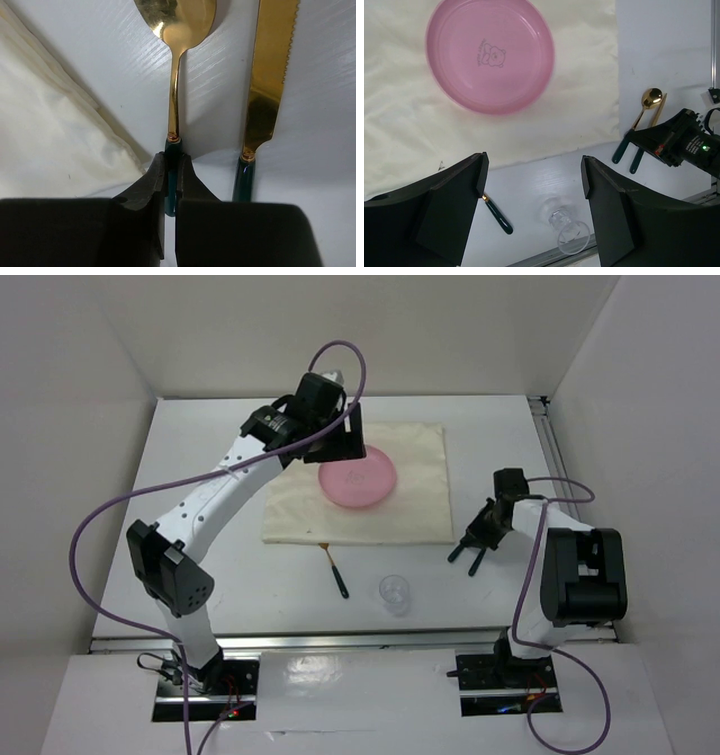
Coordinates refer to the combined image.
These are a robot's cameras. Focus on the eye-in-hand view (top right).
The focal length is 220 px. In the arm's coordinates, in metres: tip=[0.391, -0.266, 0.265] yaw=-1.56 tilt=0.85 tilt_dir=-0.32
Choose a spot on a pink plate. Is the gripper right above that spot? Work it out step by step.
Pink plate: pixel (491, 54)
Spot straight below the gripper: (491, 132)
Offset right in the image ~ 0.000 m
Offset up in the image ~ 0.128 m
Image right, in the arm's axes = (cos(yaw), sin(yaw)) = (cos(-1.56), sin(-1.56)) = (0.011, -1.000)
Image up, in the arm's axes = (-sin(yaw), cos(yaw)) = (1.000, 0.011)
Move = offset right * image right + offset up * image up = 0.000 * (0.011, -1.000) + 0.128 * (1.000, 0.011) = (0.128, 0.001) m
Target = tip + move = (0.391, -0.266) + (0.128, 0.001) = (0.519, -0.265) m
Distance to move = sqrt(0.128**2 + 0.001**2) = 0.128 m
Lined up (within 0.02 m)? 0.128 >= 0.02, so no
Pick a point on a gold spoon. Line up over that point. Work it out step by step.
Gold spoon: pixel (649, 103)
Spot straight below the gripper: (491, 132)
Offset right in the image ~ 0.337 m
Offset up in the image ~ 0.058 m
Image right, in the arm's axes = (cos(yaw), sin(yaw)) = (cos(-1.56), sin(-1.56)) = (0.011, -1.000)
Image up, in the arm's axes = (-sin(yaw), cos(yaw)) = (1.000, 0.011)
Move = offset right * image right + offset up * image up = 0.337 * (0.011, -1.000) + 0.058 * (1.000, 0.011) = (0.062, -0.336) m
Target = tip + move = (0.391, -0.266) + (0.062, -0.336) = (0.453, -0.602) m
Distance to move = sqrt(0.062**2 + (-0.336)**2) = 0.342 m
Already lined up (within 0.02 m)? 0.342 >= 0.02, so no
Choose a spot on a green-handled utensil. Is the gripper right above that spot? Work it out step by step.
Green-handled utensil: pixel (496, 210)
Spot straight below the gripper: (491, 132)
Offset right in the image ~ 0.007 m
Offset up in the image ~ -0.144 m
Image right, in the arm's axes = (cos(yaw), sin(yaw)) = (cos(-1.56), sin(-1.56)) = (0.011, -1.000)
Image up, in the arm's axes = (-sin(yaw), cos(yaw)) = (1.000, 0.011)
Move = offset right * image right + offset up * image up = 0.007 * (0.011, -1.000) + (-0.144) * (1.000, 0.011) = (-0.144, -0.009) m
Target = tip + move = (0.391, -0.266) + (-0.144, -0.009) = (0.247, -0.275) m
Distance to move = sqrt((-0.144)**2 + (-0.009)**2) = 0.144 m
Lined up (within 0.02 m)? 0.144 >= 0.02, so no
